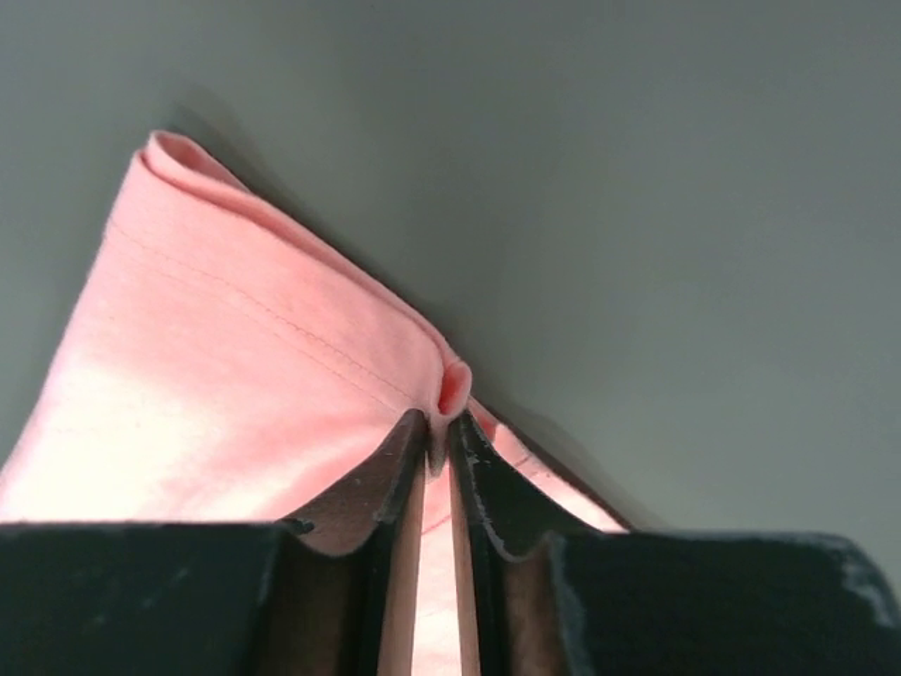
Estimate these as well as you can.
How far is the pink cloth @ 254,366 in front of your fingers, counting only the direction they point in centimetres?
1.5
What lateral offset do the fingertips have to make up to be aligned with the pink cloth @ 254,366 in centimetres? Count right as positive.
-5.2
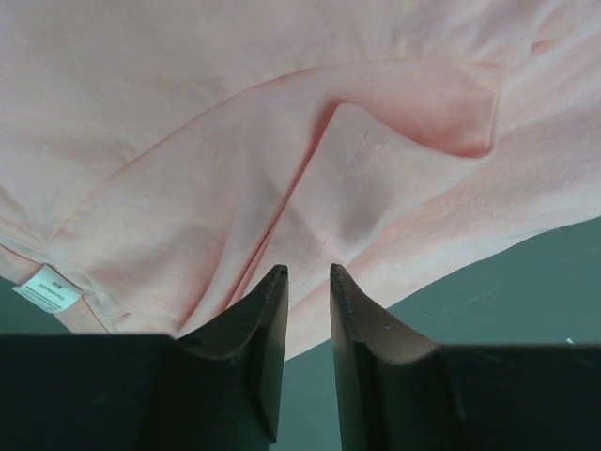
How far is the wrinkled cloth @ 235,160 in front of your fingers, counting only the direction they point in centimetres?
4.0
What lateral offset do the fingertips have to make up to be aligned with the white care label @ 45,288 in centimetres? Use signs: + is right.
-14.3
